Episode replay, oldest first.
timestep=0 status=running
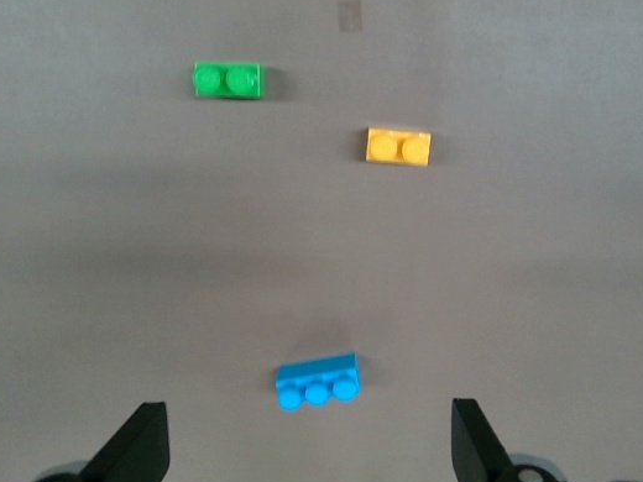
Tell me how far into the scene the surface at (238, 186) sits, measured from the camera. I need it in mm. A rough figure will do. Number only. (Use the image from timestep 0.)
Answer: 529
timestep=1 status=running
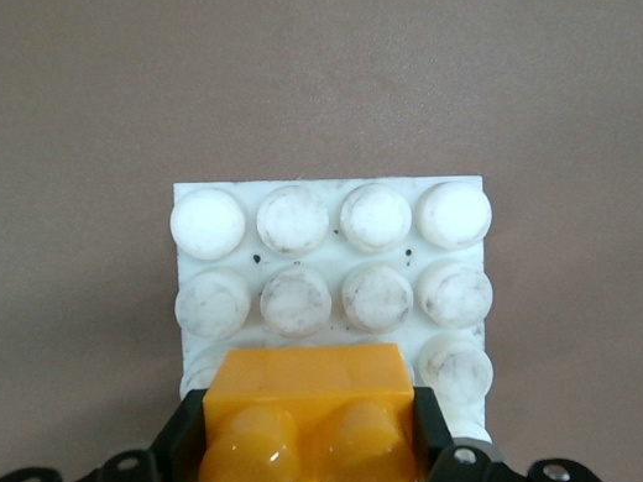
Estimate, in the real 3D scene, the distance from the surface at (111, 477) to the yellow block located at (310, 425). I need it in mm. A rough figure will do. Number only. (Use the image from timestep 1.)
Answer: 54
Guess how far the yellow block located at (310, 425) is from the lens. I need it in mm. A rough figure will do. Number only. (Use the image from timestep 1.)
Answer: 142
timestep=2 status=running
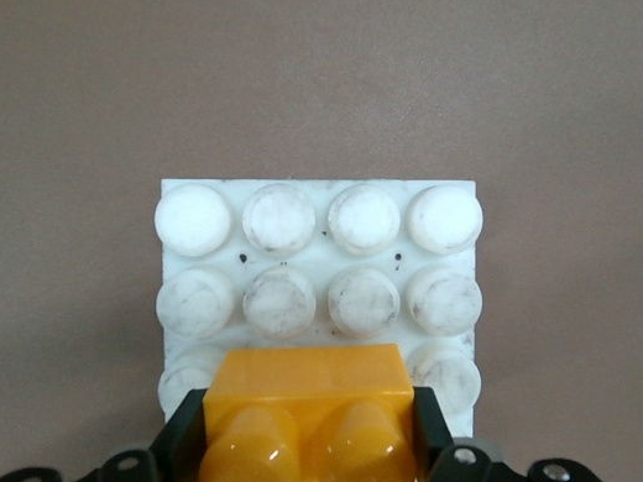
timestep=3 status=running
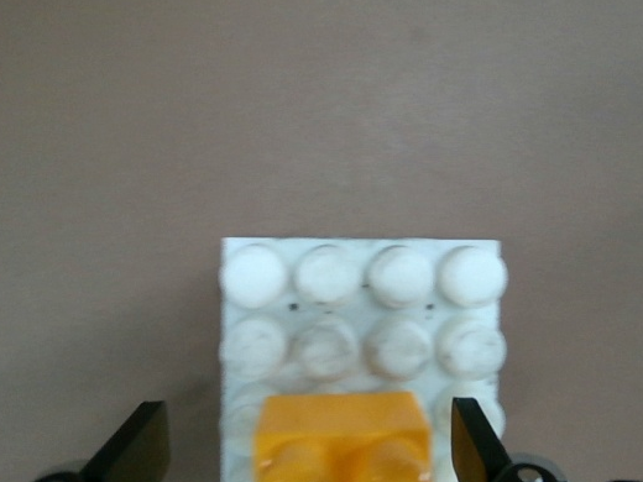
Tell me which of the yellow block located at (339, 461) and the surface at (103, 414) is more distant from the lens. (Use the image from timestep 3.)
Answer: surface at (103, 414)
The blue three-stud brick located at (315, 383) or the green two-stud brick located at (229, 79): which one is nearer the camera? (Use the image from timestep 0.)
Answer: green two-stud brick
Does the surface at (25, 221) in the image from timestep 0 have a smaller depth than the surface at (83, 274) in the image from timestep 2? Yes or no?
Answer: No
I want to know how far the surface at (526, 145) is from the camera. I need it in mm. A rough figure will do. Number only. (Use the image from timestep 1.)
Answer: 204
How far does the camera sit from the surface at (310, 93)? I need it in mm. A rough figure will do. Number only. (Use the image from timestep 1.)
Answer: 198
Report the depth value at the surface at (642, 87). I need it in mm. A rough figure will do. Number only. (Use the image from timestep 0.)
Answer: 479
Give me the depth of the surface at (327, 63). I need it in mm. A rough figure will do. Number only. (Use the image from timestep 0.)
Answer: 489
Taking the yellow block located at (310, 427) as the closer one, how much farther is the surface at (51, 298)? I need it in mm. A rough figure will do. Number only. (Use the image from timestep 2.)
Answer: 56
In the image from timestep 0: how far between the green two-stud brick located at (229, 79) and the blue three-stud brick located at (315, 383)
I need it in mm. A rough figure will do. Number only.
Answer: 338
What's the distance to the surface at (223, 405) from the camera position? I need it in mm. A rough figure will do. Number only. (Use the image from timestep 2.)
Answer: 142
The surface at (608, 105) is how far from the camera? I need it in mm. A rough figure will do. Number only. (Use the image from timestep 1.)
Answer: 205
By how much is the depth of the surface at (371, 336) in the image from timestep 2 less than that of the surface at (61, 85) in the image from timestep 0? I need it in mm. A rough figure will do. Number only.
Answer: 331
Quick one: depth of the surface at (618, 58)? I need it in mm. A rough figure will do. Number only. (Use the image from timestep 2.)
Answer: 199
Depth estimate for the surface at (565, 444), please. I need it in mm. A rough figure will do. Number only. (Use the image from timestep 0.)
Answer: 604
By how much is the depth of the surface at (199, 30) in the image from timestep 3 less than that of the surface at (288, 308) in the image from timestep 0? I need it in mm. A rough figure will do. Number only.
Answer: 344
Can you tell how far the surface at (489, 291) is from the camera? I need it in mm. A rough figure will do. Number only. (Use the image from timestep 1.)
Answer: 179
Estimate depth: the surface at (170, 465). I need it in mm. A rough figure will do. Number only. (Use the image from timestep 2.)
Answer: 123
